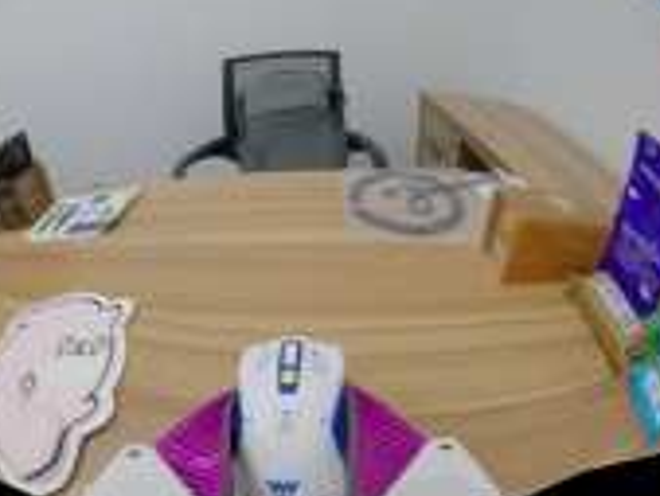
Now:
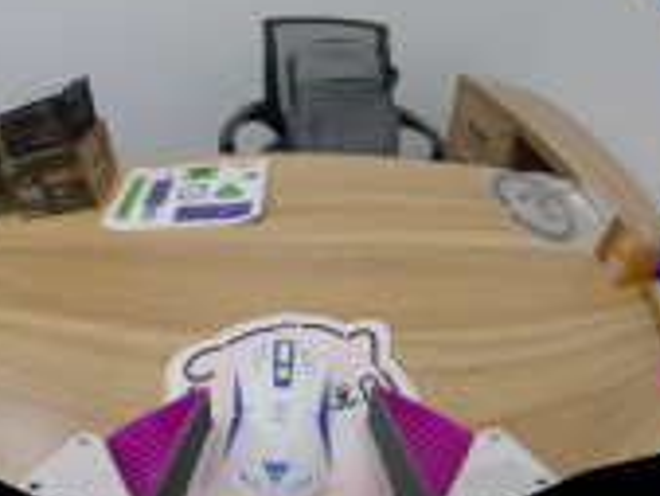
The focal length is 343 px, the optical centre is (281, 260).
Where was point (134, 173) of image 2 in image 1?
[61, 201]
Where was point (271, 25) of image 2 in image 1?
[230, 64]
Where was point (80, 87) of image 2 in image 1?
[18, 140]
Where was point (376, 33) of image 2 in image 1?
[329, 60]
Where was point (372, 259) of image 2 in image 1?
[166, 256]
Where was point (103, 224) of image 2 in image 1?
[27, 236]
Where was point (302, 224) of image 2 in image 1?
[136, 232]
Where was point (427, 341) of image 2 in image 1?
[162, 320]
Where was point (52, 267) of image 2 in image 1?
out of view
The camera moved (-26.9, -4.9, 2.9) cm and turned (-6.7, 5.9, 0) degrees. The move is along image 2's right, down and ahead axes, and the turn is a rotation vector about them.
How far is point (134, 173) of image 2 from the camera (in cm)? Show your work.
Match in image 1: (61, 201)
Lens distortion: too large to triangulate
Depth ≈ 48.6 cm
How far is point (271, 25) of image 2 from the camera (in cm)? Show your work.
Match in image 1: (230, 64)
Lens distortion: too large to triangulate
Depth ≈ 97.9 cm
